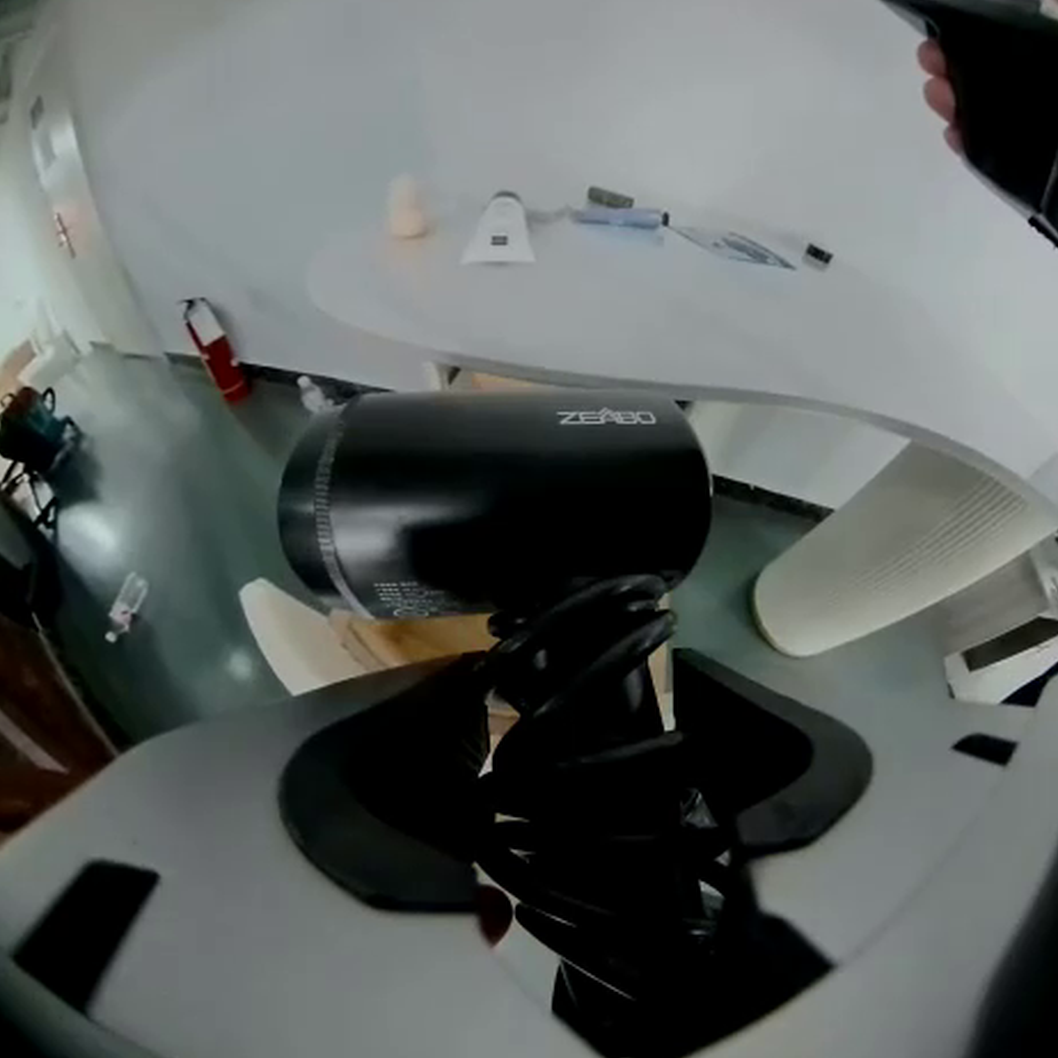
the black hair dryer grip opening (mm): 67
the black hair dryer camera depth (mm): 95
